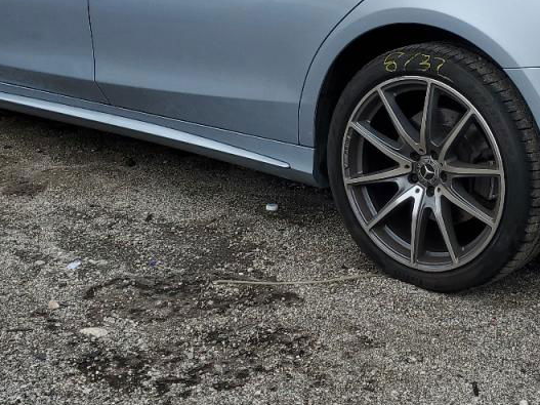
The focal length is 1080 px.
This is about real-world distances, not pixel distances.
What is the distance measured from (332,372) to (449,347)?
0.35m

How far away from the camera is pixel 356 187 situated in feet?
11.0

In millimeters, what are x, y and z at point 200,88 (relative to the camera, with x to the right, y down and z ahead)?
(-232, -384, 3677)

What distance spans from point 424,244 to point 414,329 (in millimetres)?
316

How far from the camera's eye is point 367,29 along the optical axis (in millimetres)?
3131

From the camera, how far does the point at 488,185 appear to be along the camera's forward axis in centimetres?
313

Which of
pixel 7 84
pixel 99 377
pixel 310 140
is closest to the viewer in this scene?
pixel 99 377

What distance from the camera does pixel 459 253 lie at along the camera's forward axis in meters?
3.17

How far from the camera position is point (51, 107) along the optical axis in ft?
14.1

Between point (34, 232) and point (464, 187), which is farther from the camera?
point (34, 232)

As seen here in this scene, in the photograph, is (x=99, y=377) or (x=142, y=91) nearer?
(x=99, y=377)

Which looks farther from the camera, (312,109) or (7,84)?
(7,84)

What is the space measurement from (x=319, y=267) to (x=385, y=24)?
0.86 meters

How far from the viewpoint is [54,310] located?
3256mm

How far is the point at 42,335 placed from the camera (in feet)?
10.2

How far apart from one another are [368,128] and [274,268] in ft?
1.88

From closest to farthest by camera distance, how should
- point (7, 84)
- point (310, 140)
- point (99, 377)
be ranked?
1. point (99, 377)
2. point (310, 140)
3. point (7, 84)

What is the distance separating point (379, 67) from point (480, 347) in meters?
0.86

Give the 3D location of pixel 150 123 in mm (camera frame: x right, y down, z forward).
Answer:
(-427, -285, 3951)

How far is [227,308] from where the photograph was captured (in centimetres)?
323

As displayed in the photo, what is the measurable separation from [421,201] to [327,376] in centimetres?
65

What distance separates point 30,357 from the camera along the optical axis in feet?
9.81

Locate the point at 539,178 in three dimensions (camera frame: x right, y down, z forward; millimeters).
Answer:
(739, -63, 2915)
